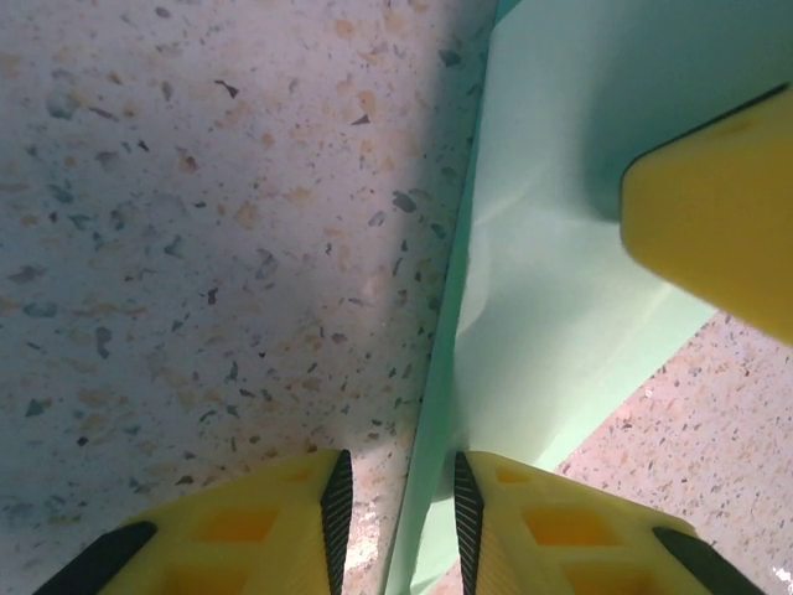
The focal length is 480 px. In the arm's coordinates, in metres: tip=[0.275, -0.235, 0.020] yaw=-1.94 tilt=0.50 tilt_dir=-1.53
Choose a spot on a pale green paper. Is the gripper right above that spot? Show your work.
Pale green paper: pixel (554, 327)
Where the gripper would land: (381, 447)
Error right in the picture ≈ 0.042 m
Error up in the picture ≈ 0.021 m
Picture right, in the arm's axes = (cos(yaw), sin(yaw)) = (cos(-1.94), sin(-1.94)) = (-0.361, -0.933)
Picture up, in the arm's axes = (-sin(yaw), cos(yaw)) = (0.933, -0.361)
Move = error right × picture right + error up × picture up = 0.042 × (-0.361, -0.933) + 0.021 × (0.933, -0.361) = (0.004, -0.047) m
Target = tip + move = (0.275, -0.235) + (0.004, -0.047) = (0.279, -0.282) m
Distance to move = √(0.004² + (-0.047)²) = 0.047 m
Lined up (within 0.02 m)? 0.047 ≥ 0.02, so no
